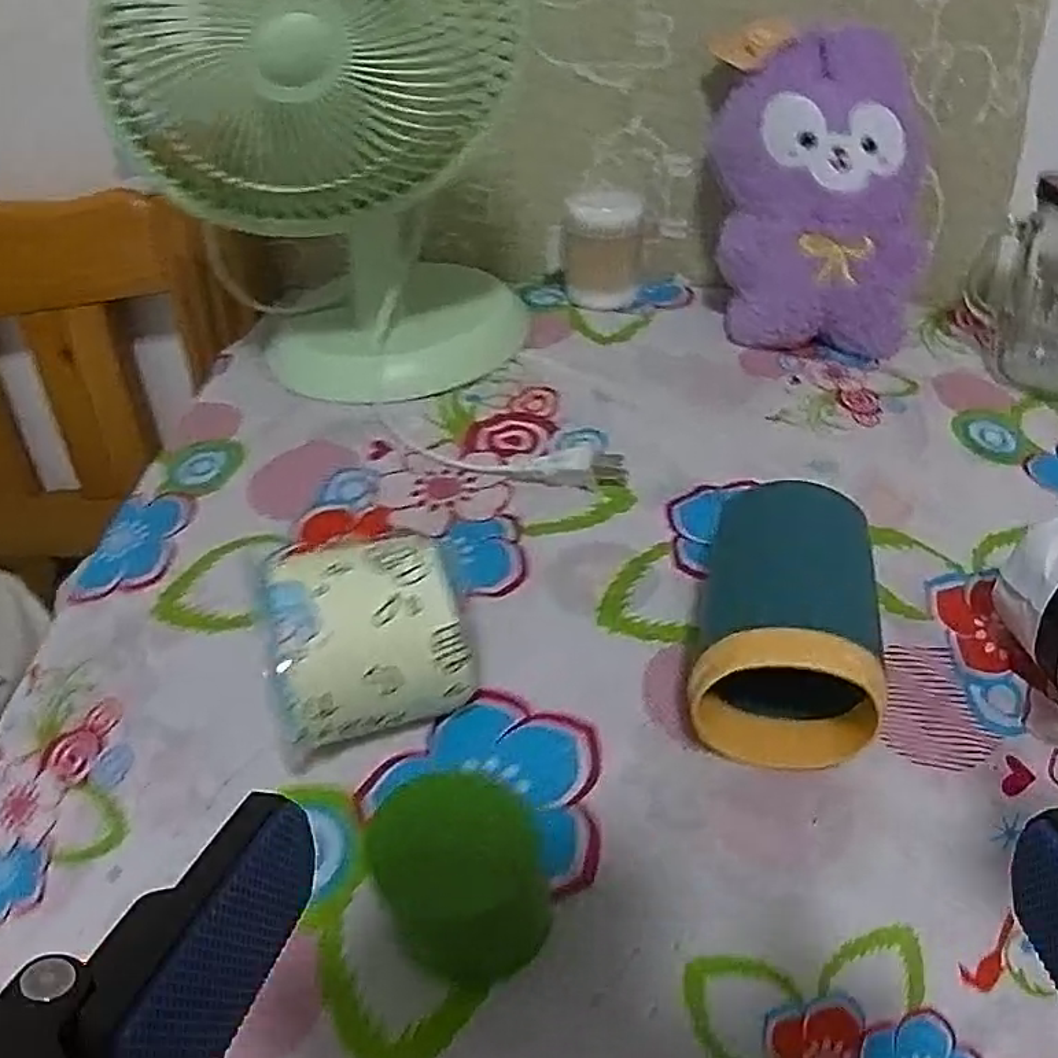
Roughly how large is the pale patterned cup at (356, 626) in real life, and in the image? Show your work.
Physical span ≈ 6.5 cm
Opposite edges: (330, 546), (390, 730)
Span in pixels = √((390 - 330)² + (730 - 546)²) = 194 px
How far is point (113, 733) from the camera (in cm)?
28.3
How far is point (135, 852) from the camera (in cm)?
24.7
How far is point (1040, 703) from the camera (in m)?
0.32
